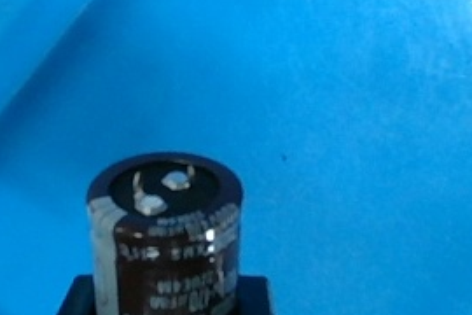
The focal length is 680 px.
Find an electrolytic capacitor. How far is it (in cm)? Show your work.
Position in the image: (161, 286)
Edges: (95, 285), (236, 285)
Apparent size = 236 - 95 = 141 px
Real size: about 2.8 cm
Distance from the camera = focal length * real size / apparent size = 680 * 2.8 / 141 = 13.5 cm
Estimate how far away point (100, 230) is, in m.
0.126
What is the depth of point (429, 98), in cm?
18.5
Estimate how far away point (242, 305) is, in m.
0.145
